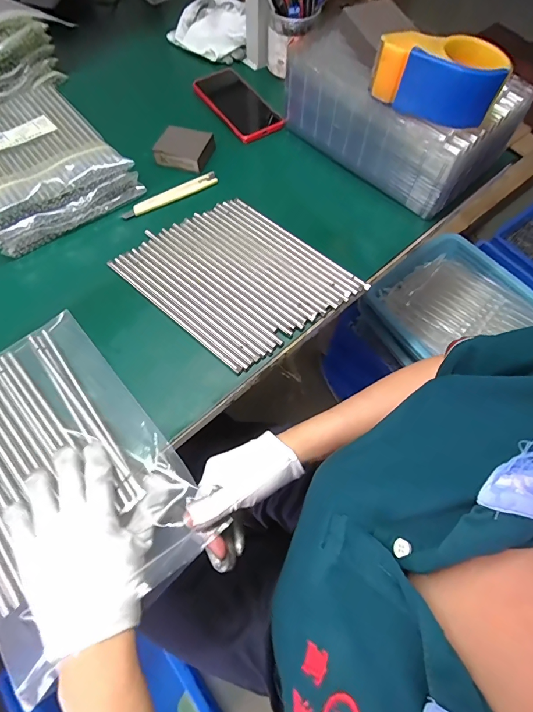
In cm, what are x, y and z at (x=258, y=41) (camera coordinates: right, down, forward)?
(-1.3, -50.0, 60.8)

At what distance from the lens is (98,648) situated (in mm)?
259

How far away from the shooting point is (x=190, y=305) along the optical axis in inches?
17.67

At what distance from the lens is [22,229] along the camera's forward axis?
17.92 inches

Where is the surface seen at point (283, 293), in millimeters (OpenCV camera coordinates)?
(20, -75, 456)

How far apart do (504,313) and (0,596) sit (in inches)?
34.50

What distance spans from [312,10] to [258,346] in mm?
524

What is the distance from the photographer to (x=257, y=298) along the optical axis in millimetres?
453

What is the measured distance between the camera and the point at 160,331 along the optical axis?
1.423 ft

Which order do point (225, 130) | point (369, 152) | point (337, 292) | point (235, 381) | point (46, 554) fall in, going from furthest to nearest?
point (225, 130), point (369, 152), point (337, 292), point (235, 381), point (46, 554)

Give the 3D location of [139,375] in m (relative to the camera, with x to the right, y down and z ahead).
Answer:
(-0.136, 0.021, 0.406)

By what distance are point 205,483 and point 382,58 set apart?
1.583 feet

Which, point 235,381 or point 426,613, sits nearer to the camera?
point 426,613

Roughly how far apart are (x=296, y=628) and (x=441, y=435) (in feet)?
0.52

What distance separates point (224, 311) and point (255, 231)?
12.4 cm

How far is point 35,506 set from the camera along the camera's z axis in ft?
1.09

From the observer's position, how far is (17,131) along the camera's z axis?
19.33 inches

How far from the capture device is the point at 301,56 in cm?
49.2

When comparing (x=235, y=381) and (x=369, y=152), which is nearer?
(x=235, y=381)

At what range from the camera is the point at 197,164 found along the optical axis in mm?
533

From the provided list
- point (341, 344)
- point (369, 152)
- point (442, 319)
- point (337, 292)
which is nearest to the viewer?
point (337, 292)

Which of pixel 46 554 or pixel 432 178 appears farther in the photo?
pixel 432 178

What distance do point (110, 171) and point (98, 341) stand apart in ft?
0.72
